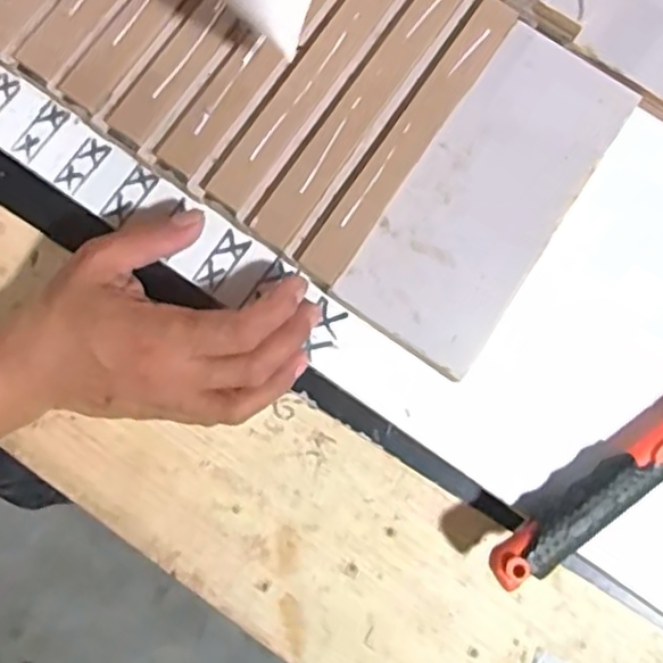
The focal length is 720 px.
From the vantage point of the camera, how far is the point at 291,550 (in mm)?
389

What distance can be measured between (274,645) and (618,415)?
21.2 cm

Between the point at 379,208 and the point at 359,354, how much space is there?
7.7 cm

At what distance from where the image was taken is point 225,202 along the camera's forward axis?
1.195 feet

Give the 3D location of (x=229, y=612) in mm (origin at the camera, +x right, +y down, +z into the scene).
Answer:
(-53, 142, 387)

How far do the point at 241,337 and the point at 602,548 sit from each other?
0.688ft

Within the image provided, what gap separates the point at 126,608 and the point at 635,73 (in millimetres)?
1061

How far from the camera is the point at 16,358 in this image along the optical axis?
338 mm

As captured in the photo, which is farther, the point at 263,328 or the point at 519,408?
the point at 519,408

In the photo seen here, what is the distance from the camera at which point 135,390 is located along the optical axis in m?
0.35

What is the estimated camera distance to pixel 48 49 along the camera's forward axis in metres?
0.37

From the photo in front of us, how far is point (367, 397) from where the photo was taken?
382 mm

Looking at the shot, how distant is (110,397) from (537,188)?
0.797 feet

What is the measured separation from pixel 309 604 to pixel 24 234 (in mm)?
252

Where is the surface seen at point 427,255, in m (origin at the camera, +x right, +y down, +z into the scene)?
(0.049, -0.040, 0.372)

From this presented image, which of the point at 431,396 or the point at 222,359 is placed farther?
the point at 431,396

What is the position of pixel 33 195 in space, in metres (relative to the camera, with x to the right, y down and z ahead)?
(-0.168, -0.077, 0.394)

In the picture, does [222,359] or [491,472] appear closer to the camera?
[222,359]

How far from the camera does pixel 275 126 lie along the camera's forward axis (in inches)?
14.43

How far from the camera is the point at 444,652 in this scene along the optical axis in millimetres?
391

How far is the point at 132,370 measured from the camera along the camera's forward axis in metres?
0.35
